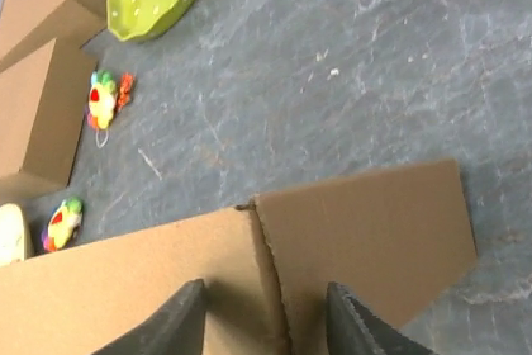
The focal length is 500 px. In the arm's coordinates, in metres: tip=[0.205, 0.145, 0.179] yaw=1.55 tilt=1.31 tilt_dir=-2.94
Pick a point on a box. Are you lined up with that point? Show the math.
Box: at (389, 233)
Going straight down, the gripper lands at: (266, 292)
Error right in the image ~ 0.011 m
Error up in the image ~ 0.032 m
Image right, in the arm's axes = (cos(yaw), sin(yaw)) = (cos(1.55), sin(1.55)) = (0.021, 1.000)
Image up, in the arm's axes = (-sin(yaw), cos(yaw)) = (-1.000, 0.021)
Move = error right * image right + error up * image up = 0.011 * (0.021, 1.000) + 0.032 * (-1.000, 0.021) = (-0.032, 0.012) m
New position = tip + move = (0.205, 0.145) + (-0.032, 0.012) = (0.173, 0.157) m
Distance to move = sqrt((-0.032)**2 + 0.012**2) = 0.034 m
Lined up (within 0.02 m)? 0.034 >= 0.02, so no
